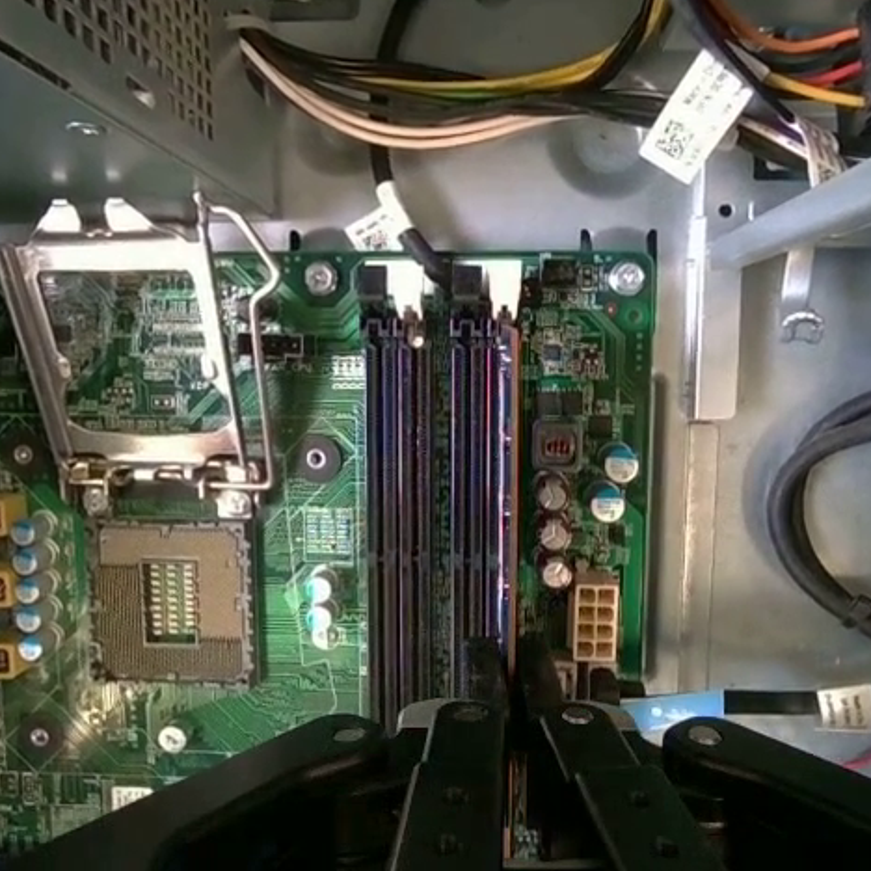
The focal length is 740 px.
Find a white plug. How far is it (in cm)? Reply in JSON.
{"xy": [596, 622], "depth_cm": 17.0}
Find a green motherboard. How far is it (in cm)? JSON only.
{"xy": [142, 408], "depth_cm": 18.1}
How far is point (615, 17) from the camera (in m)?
0.176
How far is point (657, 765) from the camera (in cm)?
10.4
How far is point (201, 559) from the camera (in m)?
0.183
